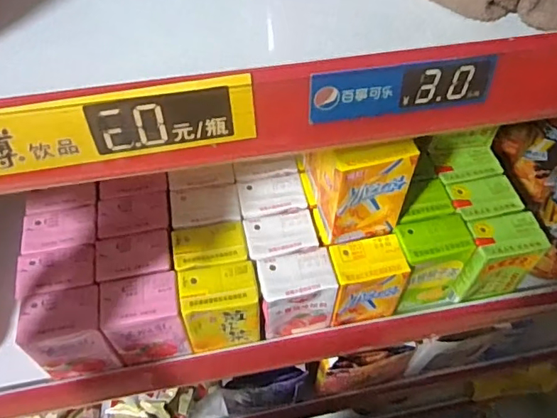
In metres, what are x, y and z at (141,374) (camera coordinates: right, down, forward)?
(-0.141, 0.169, 0.528)

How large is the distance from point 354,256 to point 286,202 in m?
0.083

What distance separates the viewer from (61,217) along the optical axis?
1.540 feet

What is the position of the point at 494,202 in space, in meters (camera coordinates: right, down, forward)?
(0.205, -0.007, 0.487)

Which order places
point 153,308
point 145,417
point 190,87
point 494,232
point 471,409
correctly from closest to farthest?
point 190,87
point 153,308
point 494,232
point 145,417
point 471,409

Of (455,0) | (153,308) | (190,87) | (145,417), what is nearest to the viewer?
(190,87)

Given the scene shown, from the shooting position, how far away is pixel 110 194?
48.6 cm

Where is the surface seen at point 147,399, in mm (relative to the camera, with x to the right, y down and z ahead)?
(-169, 245, 669)

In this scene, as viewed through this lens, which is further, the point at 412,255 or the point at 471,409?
the point at 471,409

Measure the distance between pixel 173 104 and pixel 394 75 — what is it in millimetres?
90

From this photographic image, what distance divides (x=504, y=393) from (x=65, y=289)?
2.975ft

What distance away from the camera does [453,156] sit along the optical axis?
51.7 cm

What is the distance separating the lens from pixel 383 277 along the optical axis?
44.5 centimetres

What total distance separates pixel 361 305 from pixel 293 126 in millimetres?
309

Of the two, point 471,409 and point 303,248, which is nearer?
point 303,248

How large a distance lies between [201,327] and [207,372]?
124 mm

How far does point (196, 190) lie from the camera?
1.597 ft

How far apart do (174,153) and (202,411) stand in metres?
0.619

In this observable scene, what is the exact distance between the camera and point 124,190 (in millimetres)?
489

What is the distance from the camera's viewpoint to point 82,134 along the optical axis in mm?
200

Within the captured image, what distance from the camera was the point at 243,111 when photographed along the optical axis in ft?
0.678

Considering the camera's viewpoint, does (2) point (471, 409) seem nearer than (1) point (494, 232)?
No

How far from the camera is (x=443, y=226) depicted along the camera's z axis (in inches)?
18.38
